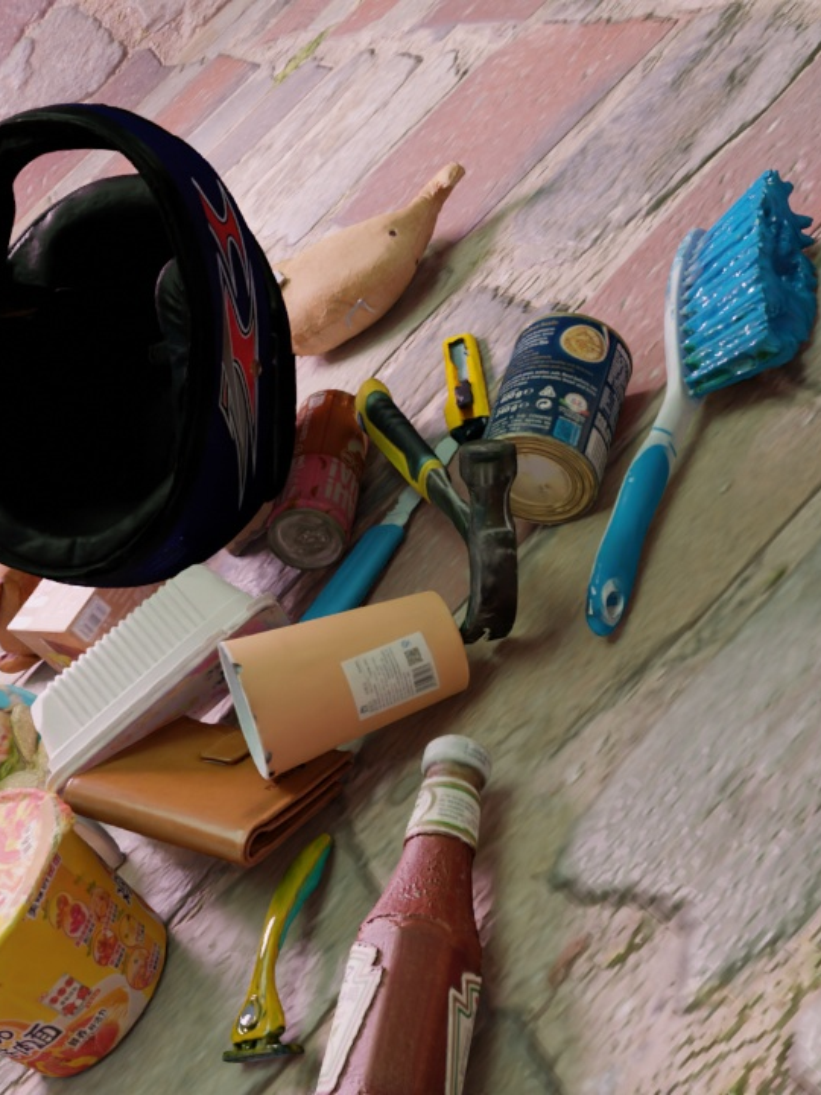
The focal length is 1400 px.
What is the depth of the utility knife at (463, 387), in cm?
100.9
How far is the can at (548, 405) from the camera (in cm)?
83.5
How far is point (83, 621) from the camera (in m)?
1.020
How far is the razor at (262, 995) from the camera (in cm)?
71.2
